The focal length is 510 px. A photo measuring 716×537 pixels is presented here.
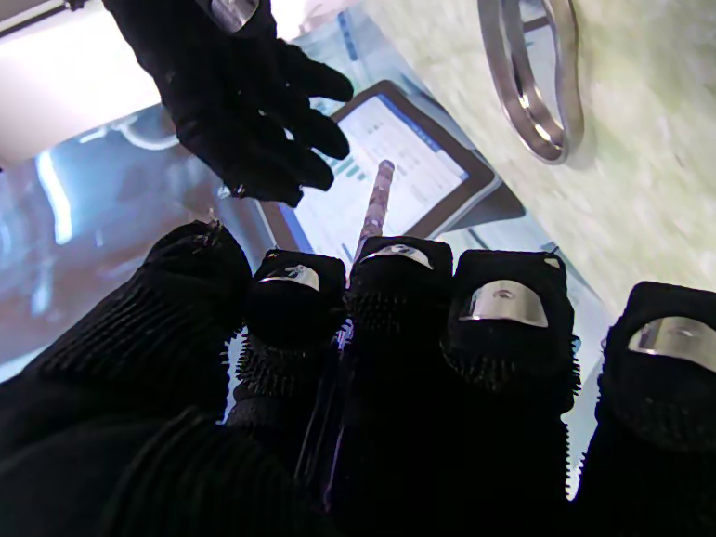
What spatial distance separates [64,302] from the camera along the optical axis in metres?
0.977

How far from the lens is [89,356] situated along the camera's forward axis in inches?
2.79

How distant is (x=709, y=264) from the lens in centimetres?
33.7

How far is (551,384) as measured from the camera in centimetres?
8.4

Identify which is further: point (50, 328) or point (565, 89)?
point (50, 328)

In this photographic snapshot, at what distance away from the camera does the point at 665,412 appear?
7.0 centimetres

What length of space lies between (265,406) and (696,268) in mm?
358

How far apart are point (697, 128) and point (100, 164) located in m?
1.201

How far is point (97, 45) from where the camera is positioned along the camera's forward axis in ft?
7.207

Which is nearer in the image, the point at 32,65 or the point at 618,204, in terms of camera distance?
the point at 618,204

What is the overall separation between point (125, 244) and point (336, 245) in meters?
0.455

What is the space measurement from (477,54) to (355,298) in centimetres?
50.6

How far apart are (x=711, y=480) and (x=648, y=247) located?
1.237 feet

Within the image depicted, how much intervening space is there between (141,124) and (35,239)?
0.350 meters

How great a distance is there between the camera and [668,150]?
12.80 inches

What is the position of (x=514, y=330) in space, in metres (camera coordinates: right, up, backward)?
(0.026, -0.010, -0.084)

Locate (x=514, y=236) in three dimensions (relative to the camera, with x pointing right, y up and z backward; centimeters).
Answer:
(23.0, 4.7, -73.5)

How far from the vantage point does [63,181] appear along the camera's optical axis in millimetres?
1206

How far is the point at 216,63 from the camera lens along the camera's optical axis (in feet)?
0.738

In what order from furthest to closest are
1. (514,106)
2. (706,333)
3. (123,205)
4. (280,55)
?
1. (123,205)
2. (514,106)
3. (280,55)
4. (706,333)

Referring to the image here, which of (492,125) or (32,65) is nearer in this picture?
(492,125)

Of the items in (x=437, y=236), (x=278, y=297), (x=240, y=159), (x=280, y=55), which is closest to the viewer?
(x=278, y=297)

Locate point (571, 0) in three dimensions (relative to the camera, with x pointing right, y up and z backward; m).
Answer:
(0.149, 0.186, -0.348)
